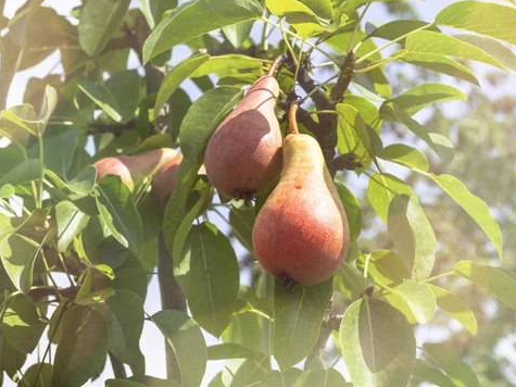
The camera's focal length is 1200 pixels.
Let's figure out how wide the ripe pear located at (302,219) is. Roughly is fine.
=> 6 cm
If I'm looking through this camera, how far away is the green leaf located at (498,25)? Roughly is fine.
=> 89 cm
The ripe pear located at (302,219) — how long is it? Roughly is fine.
=> 10 cm
What's the z-distance of the ripe pear located at (302,219) from the camera? Roughly is fine.
=> 80 cm
